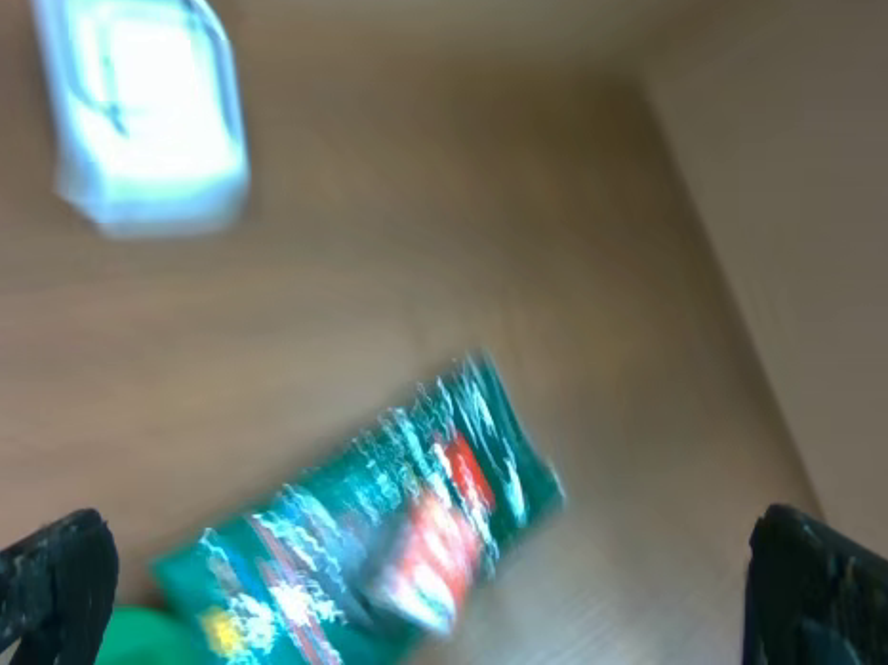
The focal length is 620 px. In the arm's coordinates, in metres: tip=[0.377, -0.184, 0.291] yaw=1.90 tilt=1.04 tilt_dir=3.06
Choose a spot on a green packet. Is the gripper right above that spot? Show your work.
Green packet: pixel (302, 585)
Spot straight below the gripper: (98, 595)
Error right in the image ~ 0.108 m
Error up in the image ~ 0.009 m
Image right, in the arm's axes = (cos(yaw), sin(yaw)) = (cos(1.90), sin(1.90)) = (-0.323, 0.946)
Image up, in the arm's axes = (-sin(yaw), cos(yaw)) = (-0.946, -0.323)
Move = error right * image right + error up * image up = 0.108 * (-0.323, 0.946) + 0.009 * (-0.946, -0.323) = (-0.043, 0.099) m
New position = tip + move = (0.377, -0.184) + (-0.043, 0.099) = (0.334, -0.085) m
Length of the move = sqrt((-0.043)**2 + 0.099**2) = 0.108 m
Lined up (within 0.02 m)? 0.108 >= 0.02, so no
